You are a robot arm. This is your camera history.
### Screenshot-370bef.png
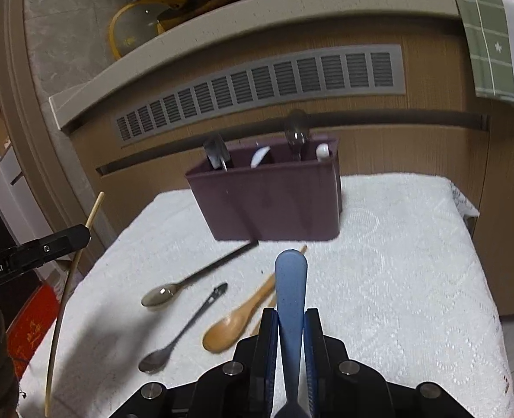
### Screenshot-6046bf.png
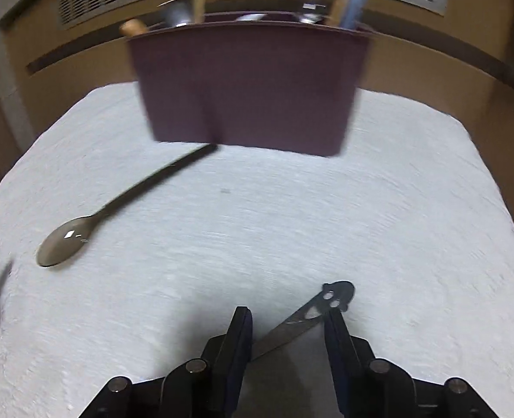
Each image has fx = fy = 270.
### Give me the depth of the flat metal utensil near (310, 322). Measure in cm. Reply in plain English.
Seen from the camera, the flat metal utensil near (310, 322) lies at a depth of 11.7 centimeters.

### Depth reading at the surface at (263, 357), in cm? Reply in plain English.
The surface at (263, 357) sits 10.7 centimeters from the camera.

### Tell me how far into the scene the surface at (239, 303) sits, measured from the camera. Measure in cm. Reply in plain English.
In this image, the depth of the surface at (239, 303) is roughly 12.6 centimeters.

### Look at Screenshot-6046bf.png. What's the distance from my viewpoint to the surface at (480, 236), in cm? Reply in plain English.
The surface at (480, 236) has a depth from the camera of 14.4 centimeters.

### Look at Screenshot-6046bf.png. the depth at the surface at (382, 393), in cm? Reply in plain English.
The z-distance from the camera to the surface at (382, 393) is 5.5 centimeters.

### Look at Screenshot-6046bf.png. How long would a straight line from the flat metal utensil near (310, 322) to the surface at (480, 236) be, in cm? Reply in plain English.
The flat metal utensil near (310, 322) and the surface at (480, 236) sit about 14.6 centimeters from each other.

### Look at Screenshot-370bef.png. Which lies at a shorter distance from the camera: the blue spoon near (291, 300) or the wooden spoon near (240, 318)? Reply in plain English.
The nearer to the camera, of the blue spoon near (291, 300) and the wooden spoon near (240, 318), is the blue spoon.

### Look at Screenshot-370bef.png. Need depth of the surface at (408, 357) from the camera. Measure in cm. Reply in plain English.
The distance between the lens and the surface at (408, 357) is 15.9 centimeters.

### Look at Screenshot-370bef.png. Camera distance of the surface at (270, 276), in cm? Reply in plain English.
Relative to the camera, the surface at (270, 276) sits at a depth of 27.4 centimeters.

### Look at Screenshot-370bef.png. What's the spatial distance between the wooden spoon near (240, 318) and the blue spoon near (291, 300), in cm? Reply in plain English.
The blue spoon near (291, 300) lies at a distance from the wooden spoon near (240, 318) of about 14.5 centimeters.

